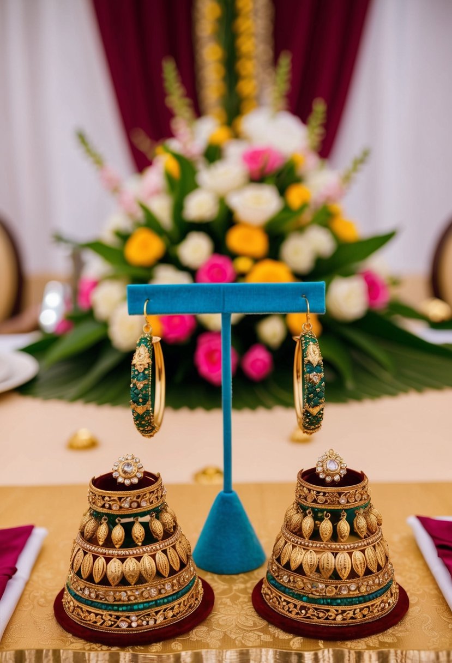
[request] What's the extra depth of the surface at <395, 500> beyond the teal velvet earring stand at pixel <227, 299>?
[reply] Roughly 9.6 cm.
[request] What depth does the camera see the stand's vertical post at?
[reply] Looks like 51.8 cm.
[request] Estimate the camera's range to the gold hoop earring at pixel <308, 379>.
[reply] The camera is 47.6 cm from the gold hoop earring at pixel <308, 379>.
[request] Does the surface at <28, 506> sit beyond the 100 cm mark from the camera?
[reply] no
[request] Tell me the distance from the camera to the surface at <155, 306>.
[reply] 49.5 cm, roughly.
[request] depth from camera for the surface at <22, 498>
[reply] Looks like 60.4 cm.
